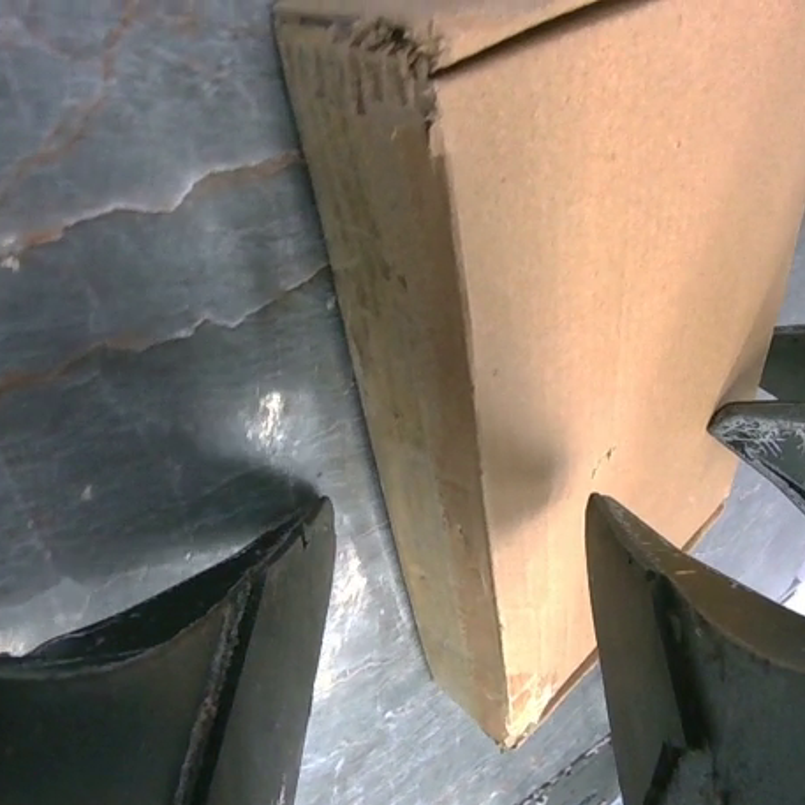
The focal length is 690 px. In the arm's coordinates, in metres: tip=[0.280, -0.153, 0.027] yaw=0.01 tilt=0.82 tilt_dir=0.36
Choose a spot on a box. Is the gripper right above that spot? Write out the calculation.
Box: pixel (564, 184)
Going straight down, the gripper lands at: (456, 514)
Offset right in the image ≈ 0.009 m
Offset up in the image ≈ 0.071 m
Image right, in the arm's axes = (cos(yaw), sin(yaw)) = (cos(0.01), sin(0.01)) = (1.000, 0.010)
Image up, in the arm's axes = (-sin(yaw), cos(yaw)) = (-0.010, 1.000)
Move = offset right × image right + offset up × image up = 0.009 × (1.000, 0.010) + 0.071 × (-0.010, 1.000) = (0.008, 0.071) m
New position = tip + move = (0.280, -0.153) + (0.008, 0.071) = (0.288, -0.082) m
Distance to move = √(0.008² + 0.071²) = 0.071 m
Lined up (within 0.02 m)? 0.071 ≥ 0.02, so no
